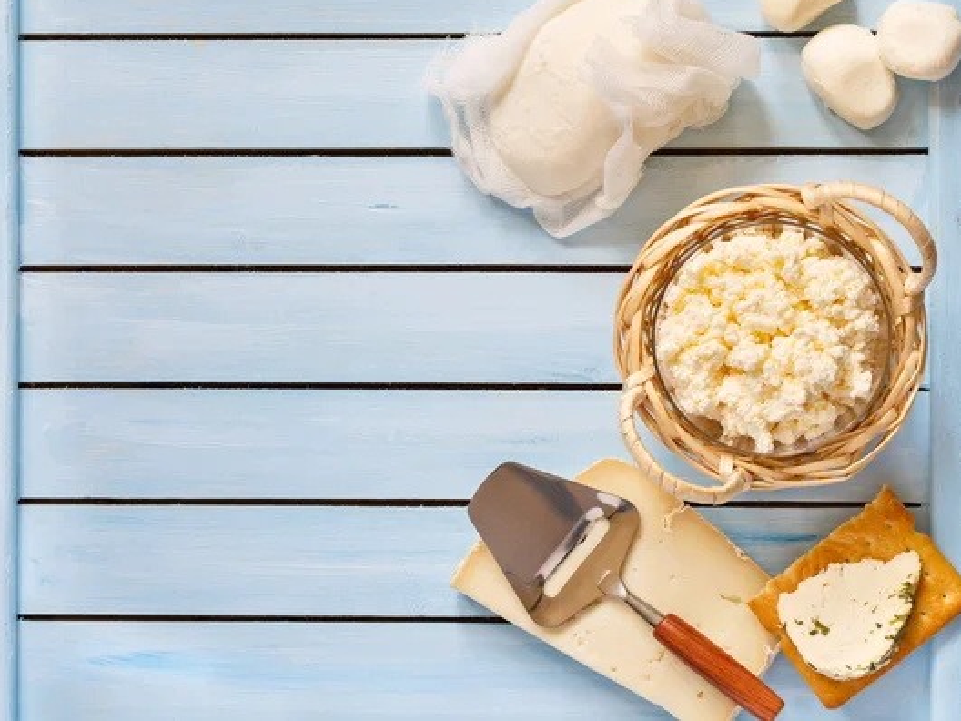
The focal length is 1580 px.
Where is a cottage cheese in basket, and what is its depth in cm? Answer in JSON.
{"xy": [770, 337], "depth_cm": 73.4}
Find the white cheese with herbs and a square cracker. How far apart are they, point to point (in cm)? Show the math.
White cheese with herbs: pixel (852, 614), depth ≈ 79.1 cm
Square cracker: pixel (859, 545), depth ≈ 79.9 cm
Difference in the image plane ≈ 3.4 cm
Depth difference = 79.9 − 79.1 = 0.8 cm
Total distance = √(difference in the image plane² + depth difference²) = √(3.4² + 0.8²) = 3.5 cm
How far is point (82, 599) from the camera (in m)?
0.838
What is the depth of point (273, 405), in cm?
83.0
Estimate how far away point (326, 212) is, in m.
0.826
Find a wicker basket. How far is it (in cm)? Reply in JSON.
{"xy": [863, 248], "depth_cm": 74.9}
